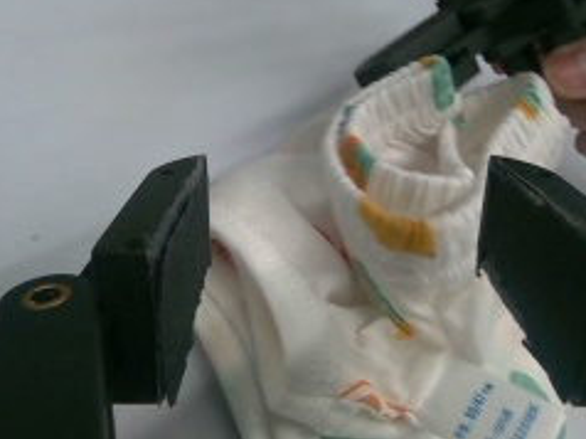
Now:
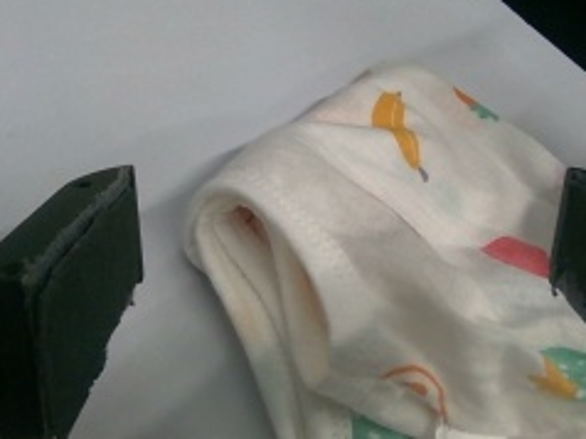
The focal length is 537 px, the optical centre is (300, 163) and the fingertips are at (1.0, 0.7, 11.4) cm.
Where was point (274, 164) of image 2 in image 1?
[241, 197]
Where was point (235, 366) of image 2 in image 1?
[208, 391]
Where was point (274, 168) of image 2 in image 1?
[240, 201]
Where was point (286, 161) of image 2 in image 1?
[251, 194]
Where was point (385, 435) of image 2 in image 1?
out of view
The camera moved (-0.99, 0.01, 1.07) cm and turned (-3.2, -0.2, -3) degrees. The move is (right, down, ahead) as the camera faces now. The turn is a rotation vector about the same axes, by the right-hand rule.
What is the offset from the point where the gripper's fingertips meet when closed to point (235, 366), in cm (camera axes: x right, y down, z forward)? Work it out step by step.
In image 1: (208, 391)
Lens distortion: small
Without the rotation = (208, 391) rotated by (3.2, 0.2, 3) degrees = (201, 351)
Shift in x = 201 - 235 = -34 px
Pixels from centre = 201 - 300 = -99 px
Depth = (focal length * move right - pixels from centre * move ahead) / shift = (537 * (-0.99) - (-99) * 1.07) / (-34) = (-531.63 - (-105.93)) / (-34) = -425.7 / (-34) = 12.5 cm
Right of the camera = (x - centre x) * depth / focal length = (235 - 300) * 12.5 / 537 = -1.5 cm
Down from the camera = (y - centre y) * depth / focal length = (366 - 163) * 12.5 / 537 = 4.7 cm
From the fingertips = (right, down, depth) - fingertips = (-1.5, 4.7, 12.5) - (1.0, 0.7, 11.4) = (-2.5, 4.0, 1.1) cm
Would closing now pinch that exact spot? no
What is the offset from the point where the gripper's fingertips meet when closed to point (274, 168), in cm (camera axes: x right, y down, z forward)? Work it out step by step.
In image 1: (240, 201)
Lens distortion: small
Without the rotation = (240, 201) rotated by (3.2, 0.2, 3) degrees = (241, 168)
Shift in x = 241 - 274 = -33 px
Pixels from centre = 241 - 300 = -59 px
Depth = (focal length * move right - pixels from centre * move ahead) / shift = (537 * (-0.99) - (-59) * 1.07) / (-33) = (-531.63 - (-63.13)) / (-33) = -468.5 / (-33) = 14.2 cm
Right of the camera = (x - centre x) * depth / focal length = (274 - 300) * 14.2 / 537 = -0.7 cm
Down from the camera = (y - centre y) * depth / focal length = (168 - 163) * 14.2 / 537 = 0.1 cm
From the fingertips = (right, down, depth) - fingertips = (-0.7, 0.1, 14.2) - (1.0, 0.7, 11.4) = (-1.7, -0.6, 2.8) cm
Would closing now pinch that exact spot? no
